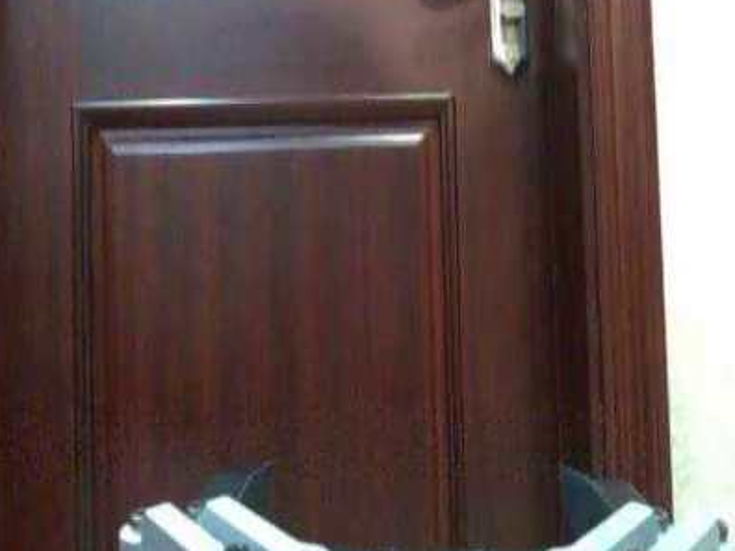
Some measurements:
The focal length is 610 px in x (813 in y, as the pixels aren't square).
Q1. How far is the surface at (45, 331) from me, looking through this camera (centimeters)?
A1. approx. 69.3 cm

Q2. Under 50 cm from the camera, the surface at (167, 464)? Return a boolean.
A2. false

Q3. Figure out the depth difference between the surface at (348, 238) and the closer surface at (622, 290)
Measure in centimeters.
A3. approx. 11.1 cm

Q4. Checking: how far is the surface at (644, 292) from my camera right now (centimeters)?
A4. approx. 59.9 cm

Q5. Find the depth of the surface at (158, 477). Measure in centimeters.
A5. approx. 69.3 cm

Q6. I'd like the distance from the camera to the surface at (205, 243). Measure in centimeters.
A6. approx. 70.7 cm

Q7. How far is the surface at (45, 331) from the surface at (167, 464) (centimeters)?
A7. approx. 17.9 cm

